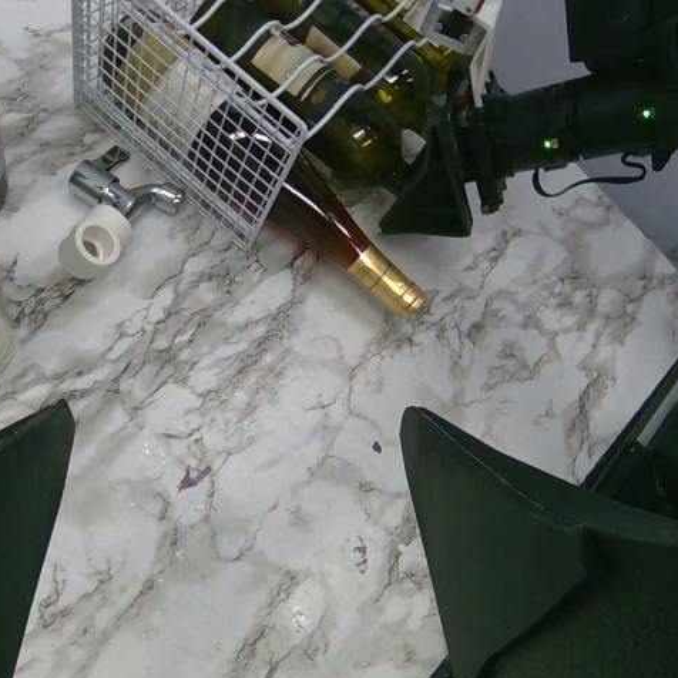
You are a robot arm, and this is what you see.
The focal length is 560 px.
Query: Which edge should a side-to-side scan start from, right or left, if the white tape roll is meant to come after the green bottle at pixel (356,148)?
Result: right
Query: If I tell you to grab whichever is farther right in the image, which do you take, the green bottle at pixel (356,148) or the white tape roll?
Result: the green bottle
